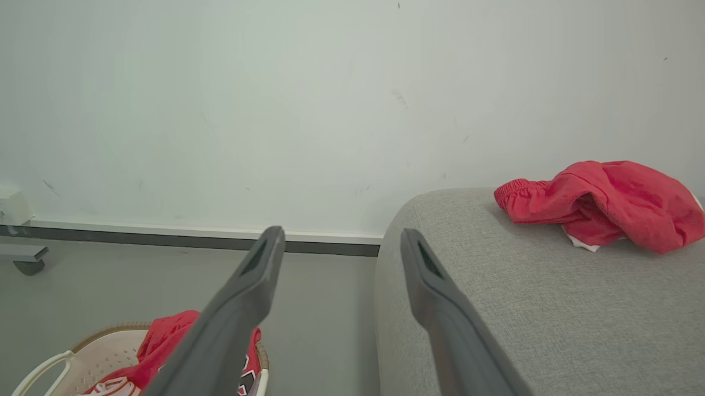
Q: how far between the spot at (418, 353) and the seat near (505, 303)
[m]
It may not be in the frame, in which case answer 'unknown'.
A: 0.093 m.
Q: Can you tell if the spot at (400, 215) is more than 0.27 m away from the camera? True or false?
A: True.
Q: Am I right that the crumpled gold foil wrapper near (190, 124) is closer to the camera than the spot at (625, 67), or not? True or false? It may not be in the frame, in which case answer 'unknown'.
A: unknown
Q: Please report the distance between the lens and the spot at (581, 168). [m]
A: 0.309 m.
